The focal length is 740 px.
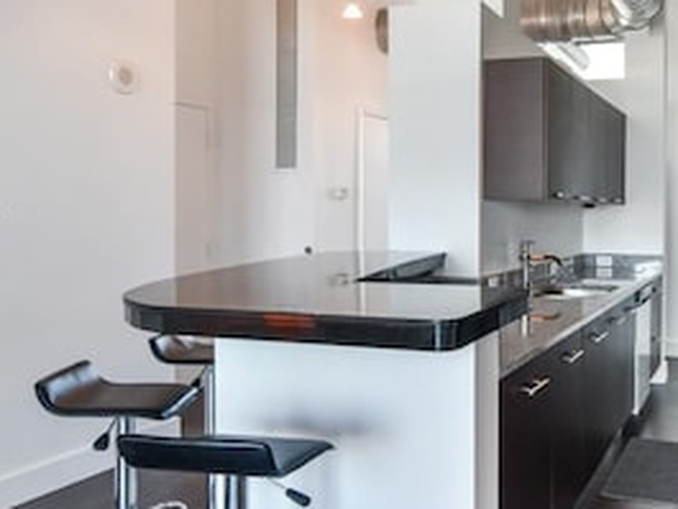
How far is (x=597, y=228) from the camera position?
20.0ft

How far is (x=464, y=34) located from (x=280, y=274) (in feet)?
5.76

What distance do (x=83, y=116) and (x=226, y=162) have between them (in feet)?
8.31

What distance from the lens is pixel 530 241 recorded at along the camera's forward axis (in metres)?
4.70

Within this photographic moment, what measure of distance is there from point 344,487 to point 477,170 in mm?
2065

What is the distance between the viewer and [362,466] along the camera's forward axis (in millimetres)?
2139

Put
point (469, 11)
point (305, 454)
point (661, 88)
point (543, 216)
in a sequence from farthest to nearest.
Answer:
point (661, 88) > point (543, 216) > point (469, 11) > point (305, 454)

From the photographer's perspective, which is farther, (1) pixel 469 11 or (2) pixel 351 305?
(1) pixel 469 11

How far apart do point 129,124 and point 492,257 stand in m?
2.19

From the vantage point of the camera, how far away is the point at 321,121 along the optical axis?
21.2 ft

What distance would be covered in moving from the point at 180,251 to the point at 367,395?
4451 millimetres

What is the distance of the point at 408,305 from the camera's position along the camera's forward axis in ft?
6.49

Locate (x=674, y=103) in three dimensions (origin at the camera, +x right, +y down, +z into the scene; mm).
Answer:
(3041, -1372, 6248)

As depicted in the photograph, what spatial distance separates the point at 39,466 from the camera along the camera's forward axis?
13.4ft

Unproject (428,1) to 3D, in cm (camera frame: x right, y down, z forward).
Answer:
(54, -149, 429)

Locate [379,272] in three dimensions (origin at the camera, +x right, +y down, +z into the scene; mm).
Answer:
(180, 68, 2993)

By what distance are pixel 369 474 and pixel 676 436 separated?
2995mm

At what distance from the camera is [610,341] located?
365cm

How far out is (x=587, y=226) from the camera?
20.1 ft

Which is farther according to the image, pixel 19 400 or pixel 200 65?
pixel 200 65

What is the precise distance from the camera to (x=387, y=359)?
208 centimetres

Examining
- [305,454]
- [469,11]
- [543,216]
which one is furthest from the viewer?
[543,216]

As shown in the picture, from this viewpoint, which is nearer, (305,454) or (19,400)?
(305,454)
